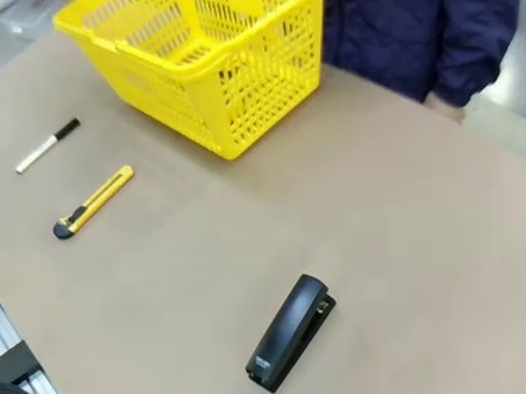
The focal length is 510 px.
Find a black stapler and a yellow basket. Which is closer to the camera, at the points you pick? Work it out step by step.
Black stapler: at (309, 303), depth ≈ 48.3 cm
Yellow basket: at (203, 31), depth ≈ 82.9 cm
Compare the depths: 48.3 < 82.9
Answer: black stapler
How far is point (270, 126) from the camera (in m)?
0.67
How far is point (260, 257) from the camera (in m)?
0.59
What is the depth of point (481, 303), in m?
0.48
